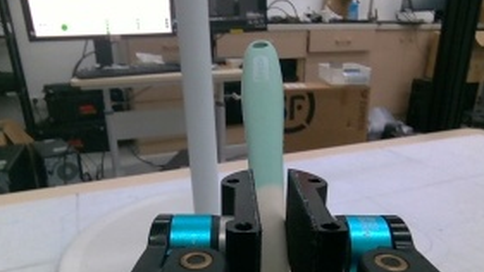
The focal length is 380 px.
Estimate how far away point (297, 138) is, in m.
1.94
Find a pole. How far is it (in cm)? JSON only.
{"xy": [198, 100], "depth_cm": 23.3}
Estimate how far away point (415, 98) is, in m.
2.96
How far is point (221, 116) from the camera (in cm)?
205.5
